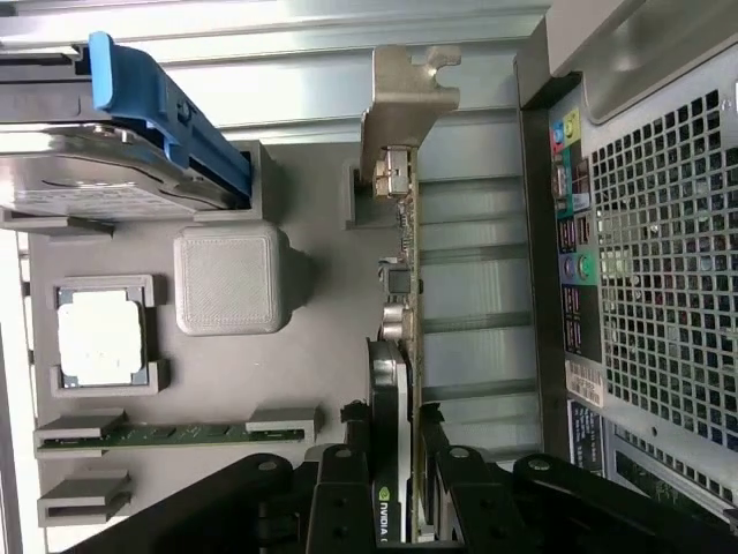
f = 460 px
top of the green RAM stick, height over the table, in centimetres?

2.3 cm

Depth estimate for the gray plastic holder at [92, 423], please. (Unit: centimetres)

23.9 cm

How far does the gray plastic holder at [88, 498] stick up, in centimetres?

2.2 cm

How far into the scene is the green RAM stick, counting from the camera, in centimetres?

24.1 cm

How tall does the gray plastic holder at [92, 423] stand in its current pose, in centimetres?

2.3 cm

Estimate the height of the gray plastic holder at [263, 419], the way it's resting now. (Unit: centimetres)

2.5 cm

